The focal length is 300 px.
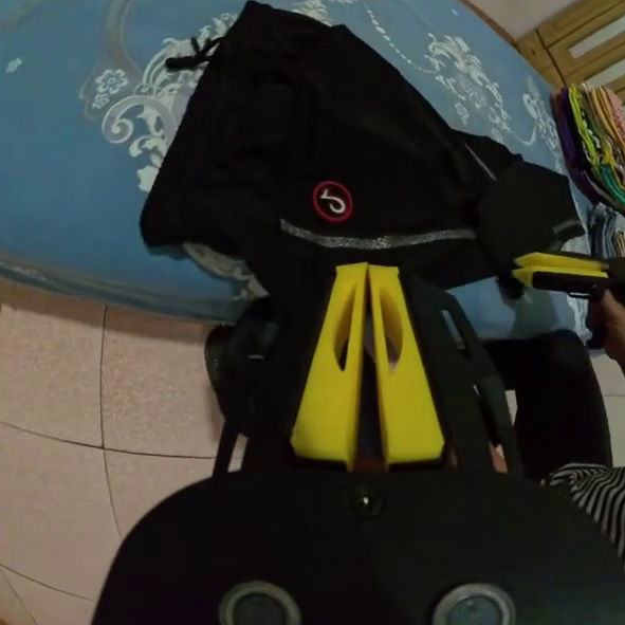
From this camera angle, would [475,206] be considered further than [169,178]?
Yes

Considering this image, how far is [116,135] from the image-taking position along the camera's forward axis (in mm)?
215

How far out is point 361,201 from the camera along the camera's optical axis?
28.4cm

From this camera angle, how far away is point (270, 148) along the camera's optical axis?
0.25 meters

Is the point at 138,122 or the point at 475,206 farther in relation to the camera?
the point at 475,206

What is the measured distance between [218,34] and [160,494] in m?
0.90

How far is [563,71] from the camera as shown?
41.56 inches

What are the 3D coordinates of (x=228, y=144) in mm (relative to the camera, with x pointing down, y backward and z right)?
(-145, -234, -79)

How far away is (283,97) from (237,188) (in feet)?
0.39

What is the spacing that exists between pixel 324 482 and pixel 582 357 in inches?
24.35

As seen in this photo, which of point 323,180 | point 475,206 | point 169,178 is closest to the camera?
point 169,178

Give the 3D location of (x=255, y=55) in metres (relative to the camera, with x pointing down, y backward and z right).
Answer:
(-0.267, -0.241, -0.074)

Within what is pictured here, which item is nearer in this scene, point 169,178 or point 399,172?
point 169,178

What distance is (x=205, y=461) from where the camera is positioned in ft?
2.21

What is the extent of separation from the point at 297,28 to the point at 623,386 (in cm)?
174.6

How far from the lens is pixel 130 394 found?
62.9 cm

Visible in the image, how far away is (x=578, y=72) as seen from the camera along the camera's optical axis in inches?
37.41

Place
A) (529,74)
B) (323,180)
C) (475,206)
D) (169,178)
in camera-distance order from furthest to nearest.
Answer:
1. (529,74)
2. (475,206)
3. (323,180)
4. (169,178)

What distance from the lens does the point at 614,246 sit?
485 millimetres

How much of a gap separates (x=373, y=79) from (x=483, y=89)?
1.194 feet

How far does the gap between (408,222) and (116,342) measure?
67.7 centimetres

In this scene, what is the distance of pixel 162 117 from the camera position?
0.23 meters

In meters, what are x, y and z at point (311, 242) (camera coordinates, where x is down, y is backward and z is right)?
(-0.062, -0.260, -0.002)
